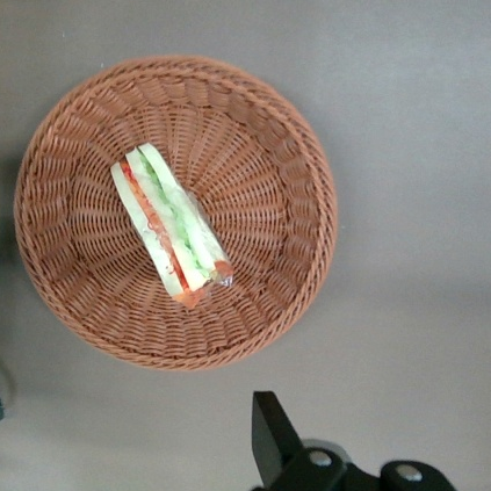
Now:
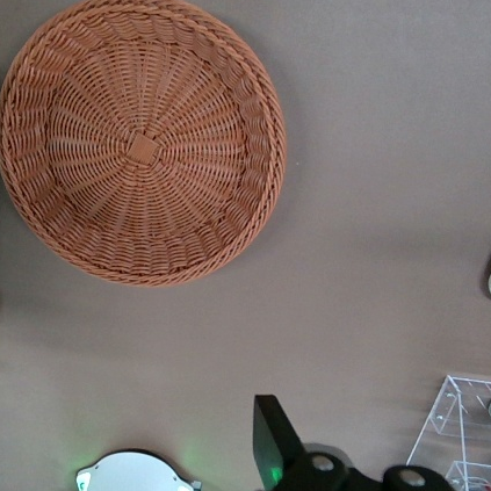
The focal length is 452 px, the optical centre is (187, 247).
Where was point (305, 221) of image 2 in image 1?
[354, 288]
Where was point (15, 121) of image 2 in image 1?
[36, 194]
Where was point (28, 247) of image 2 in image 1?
[46, 329]
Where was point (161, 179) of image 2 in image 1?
hidden
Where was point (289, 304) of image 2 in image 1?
[339, 381]
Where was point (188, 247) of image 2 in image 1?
[227, 324]
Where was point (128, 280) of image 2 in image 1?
[161, 364]
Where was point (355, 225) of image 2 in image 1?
[410, 291]
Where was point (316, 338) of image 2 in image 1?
[371, 418]
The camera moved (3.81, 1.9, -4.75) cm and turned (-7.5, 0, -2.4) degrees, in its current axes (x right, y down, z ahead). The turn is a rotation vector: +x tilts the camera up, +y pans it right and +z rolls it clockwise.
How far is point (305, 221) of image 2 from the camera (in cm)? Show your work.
In image 1: (354, 288)
Lens distortion: small
Without the rotation = (354, 288) rotated by (7.5, 0, 2.4) degrees = (353, 236)
Shift in x = 353 - 305 = 48 px
Pixels from centre = 353 - 187 = 166 px
Depth = (focal length · move right - pixels from centre · move ahead) / shift = (452 · 3.81 - 166 · (-4.75)) / 48 = (1722.12 - (-788.5)) / 48 = 2510.62 / 48 = 52.3 cm
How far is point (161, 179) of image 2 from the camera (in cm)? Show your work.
In image 1: hidden, so can't triangulate
Depth ≈ 50.5 cm
